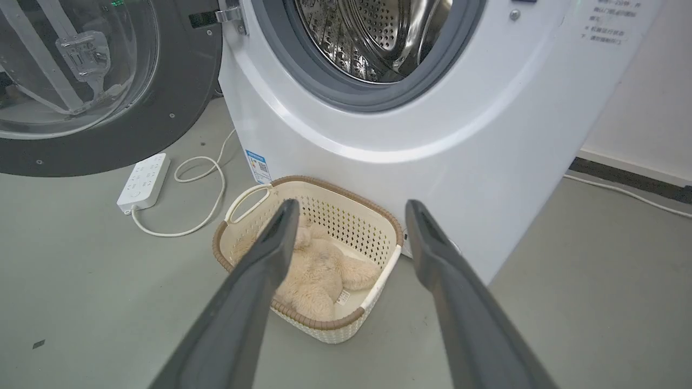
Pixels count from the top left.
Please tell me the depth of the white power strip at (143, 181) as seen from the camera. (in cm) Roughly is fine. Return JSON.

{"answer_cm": 78}

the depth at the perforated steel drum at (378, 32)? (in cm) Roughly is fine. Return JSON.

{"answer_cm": 67}

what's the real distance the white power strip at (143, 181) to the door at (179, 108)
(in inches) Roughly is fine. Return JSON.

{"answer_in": 19}

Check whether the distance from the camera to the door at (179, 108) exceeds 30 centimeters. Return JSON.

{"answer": true}

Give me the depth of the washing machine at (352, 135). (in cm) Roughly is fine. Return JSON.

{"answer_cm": 45}

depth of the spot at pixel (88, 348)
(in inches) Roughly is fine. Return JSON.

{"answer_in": 18}

